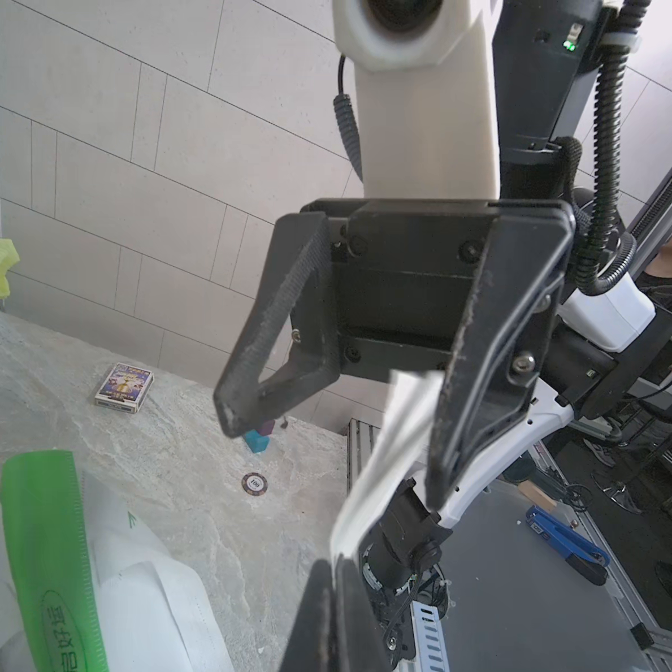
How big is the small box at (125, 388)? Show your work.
Actual span ≈ 6.7 cm
Endpoints: (105, 379), (144, 397)
Apparent span = sqrt((144 - 105)^2 + (397 - 379)^2) = 43 px
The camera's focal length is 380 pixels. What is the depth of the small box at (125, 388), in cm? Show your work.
Depth = focal length * actual span / apparent span = 380 * 6.7 / 43 = 59.2 cm
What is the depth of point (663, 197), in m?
0.58
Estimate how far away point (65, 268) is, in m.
0.67
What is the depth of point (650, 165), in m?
0.57
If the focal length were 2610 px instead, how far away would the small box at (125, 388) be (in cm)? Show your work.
Depth = focal length * actual span / apparent span = 2610 * 6.7 / 43 = 406.7 cm
